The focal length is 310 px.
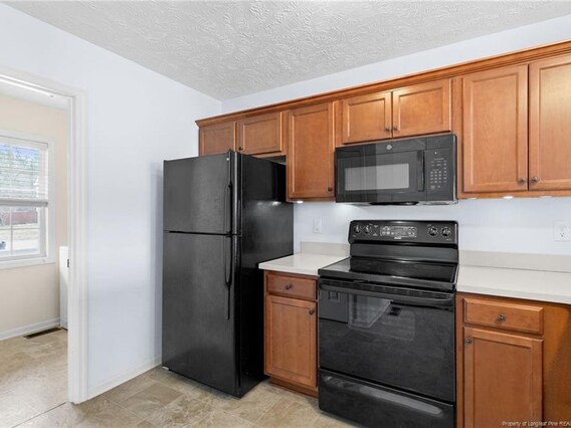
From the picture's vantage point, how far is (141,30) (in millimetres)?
2054

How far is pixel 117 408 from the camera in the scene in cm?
207

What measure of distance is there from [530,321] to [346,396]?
3.53 ft

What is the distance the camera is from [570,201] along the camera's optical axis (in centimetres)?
186

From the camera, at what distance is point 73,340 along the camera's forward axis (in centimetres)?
215

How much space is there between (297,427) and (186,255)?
1355 millimetres

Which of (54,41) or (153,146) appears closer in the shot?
(54,41)

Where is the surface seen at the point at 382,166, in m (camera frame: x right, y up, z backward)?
(0.66, 0.32, -2.09)

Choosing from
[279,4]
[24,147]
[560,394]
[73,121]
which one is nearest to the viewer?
[560,394]

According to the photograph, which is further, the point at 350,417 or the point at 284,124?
the point at 284,124

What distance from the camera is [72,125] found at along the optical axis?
216 cm

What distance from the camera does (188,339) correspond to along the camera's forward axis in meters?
2.34

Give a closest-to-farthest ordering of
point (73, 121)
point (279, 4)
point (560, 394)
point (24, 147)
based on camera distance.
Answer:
point (560, 394) < point (279, 4) < point (73, 121) < point (24, 147)

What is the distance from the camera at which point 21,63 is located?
1.88m

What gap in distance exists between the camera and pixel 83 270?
7.07ft

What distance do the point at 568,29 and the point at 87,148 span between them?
3.22m

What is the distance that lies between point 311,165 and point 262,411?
1748mm

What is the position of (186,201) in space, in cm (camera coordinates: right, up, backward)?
(-75, 10, -235)

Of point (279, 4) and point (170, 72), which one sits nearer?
point (279, 4)

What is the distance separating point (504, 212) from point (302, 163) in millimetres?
1437

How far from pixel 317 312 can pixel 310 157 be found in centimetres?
116

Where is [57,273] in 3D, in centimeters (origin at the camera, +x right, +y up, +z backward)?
(-259, -68, -356)

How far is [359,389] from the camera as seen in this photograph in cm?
184
